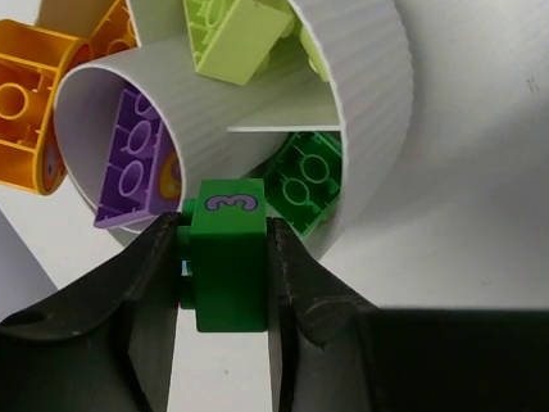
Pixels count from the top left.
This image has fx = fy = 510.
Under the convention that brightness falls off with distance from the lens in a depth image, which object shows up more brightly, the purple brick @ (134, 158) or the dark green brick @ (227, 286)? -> The dark green brick.
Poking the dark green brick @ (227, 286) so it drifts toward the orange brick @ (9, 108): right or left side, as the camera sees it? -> Right.
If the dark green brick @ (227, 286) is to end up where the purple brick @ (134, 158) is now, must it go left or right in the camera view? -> Left.
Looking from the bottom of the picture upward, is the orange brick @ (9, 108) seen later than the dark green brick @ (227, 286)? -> Yes.
